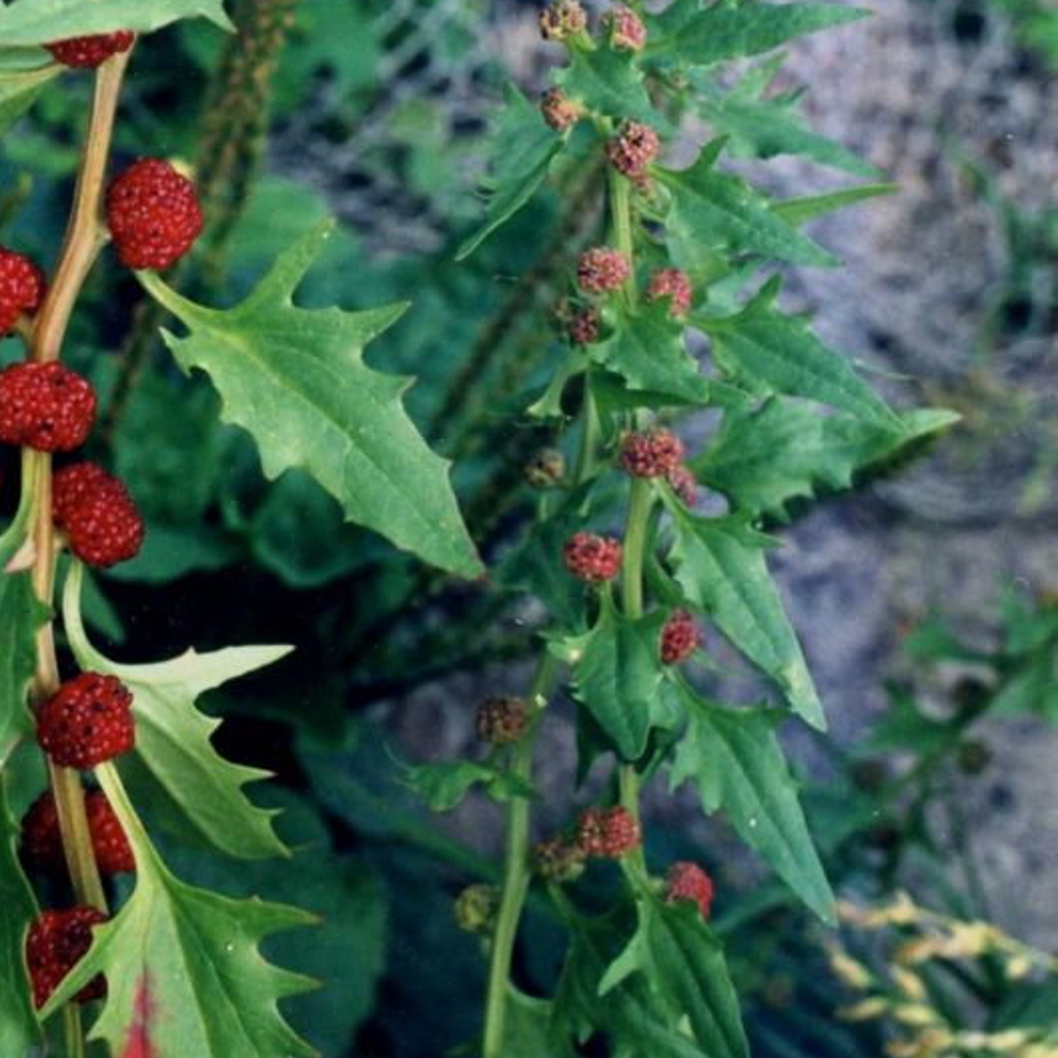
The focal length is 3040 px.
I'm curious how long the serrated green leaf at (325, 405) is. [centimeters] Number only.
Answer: 4.2
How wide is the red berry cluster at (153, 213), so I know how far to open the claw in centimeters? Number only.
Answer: 1.0
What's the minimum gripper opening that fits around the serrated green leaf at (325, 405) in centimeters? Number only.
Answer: 1.9
